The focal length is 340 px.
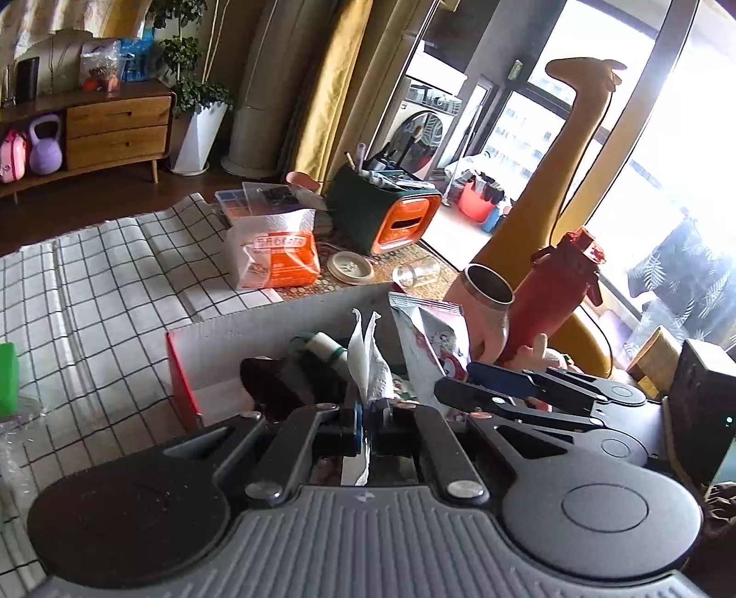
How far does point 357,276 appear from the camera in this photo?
60.1cm

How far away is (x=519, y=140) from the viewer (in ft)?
8.094

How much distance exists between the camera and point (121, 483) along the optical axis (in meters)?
0.052

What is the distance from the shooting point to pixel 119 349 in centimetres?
33.1

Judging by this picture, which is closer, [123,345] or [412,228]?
[123,345]

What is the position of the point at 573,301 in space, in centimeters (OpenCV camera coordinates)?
(32.8, -0.7, 47.0)

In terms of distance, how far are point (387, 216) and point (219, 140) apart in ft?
5.351

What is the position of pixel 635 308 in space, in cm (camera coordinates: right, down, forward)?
(214.2, 2.1, 210.8)

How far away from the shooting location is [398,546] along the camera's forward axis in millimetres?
49

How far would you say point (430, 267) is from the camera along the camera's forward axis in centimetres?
61.7

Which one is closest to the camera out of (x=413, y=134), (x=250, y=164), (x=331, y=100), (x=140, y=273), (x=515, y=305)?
(x=140, y=273)

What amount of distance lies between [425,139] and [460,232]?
71.4 cm

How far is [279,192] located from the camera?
0.591m

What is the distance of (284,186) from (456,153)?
97.98 inches

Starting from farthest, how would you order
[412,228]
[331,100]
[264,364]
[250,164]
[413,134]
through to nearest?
[413,134], [250,164], [331,100], [412,228], [264,364]

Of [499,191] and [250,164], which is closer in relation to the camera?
[250,164]

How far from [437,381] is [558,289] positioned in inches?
14.20

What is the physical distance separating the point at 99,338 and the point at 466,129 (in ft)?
9.403

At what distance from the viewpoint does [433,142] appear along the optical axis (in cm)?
207.8

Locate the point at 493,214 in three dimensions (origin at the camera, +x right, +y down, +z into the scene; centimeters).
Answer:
(100.5, -71.2, 248.9)

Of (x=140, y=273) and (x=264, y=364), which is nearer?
(x=264, y=364)

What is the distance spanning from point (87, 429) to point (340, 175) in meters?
0.555

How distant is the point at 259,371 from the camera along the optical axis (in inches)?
10.75
